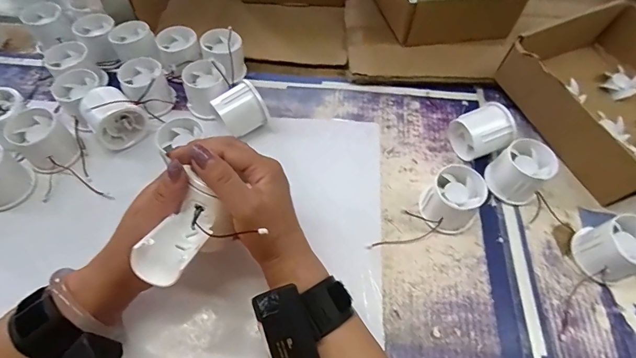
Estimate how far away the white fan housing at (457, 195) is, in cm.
38.5
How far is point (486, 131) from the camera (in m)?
0.404
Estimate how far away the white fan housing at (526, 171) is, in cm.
40.6
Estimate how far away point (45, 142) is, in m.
0.388
